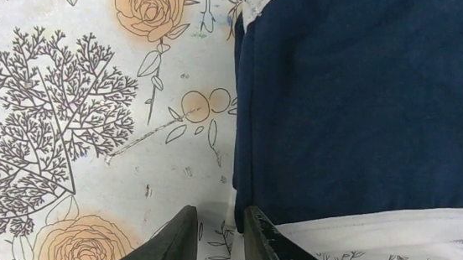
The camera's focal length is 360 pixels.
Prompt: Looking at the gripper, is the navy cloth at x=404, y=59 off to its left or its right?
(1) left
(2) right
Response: 2

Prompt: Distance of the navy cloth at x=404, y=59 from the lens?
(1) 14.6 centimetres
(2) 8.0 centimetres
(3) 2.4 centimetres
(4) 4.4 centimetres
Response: 1

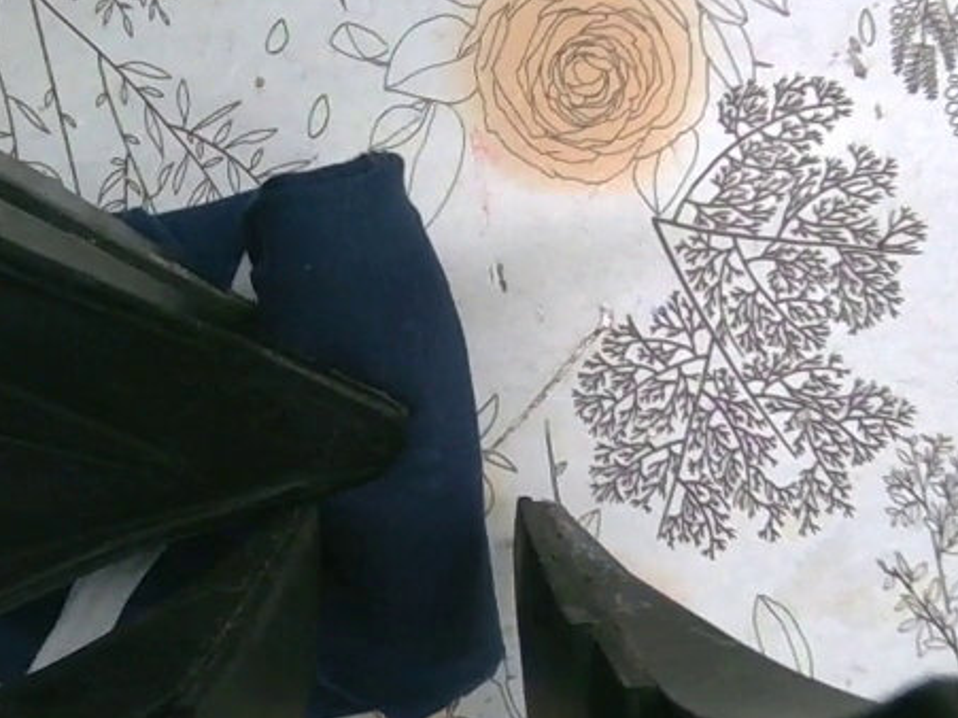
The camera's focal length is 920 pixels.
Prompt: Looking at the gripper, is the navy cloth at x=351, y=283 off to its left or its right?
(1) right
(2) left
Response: 2

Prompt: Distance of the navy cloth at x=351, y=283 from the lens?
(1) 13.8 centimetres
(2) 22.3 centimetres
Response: 1

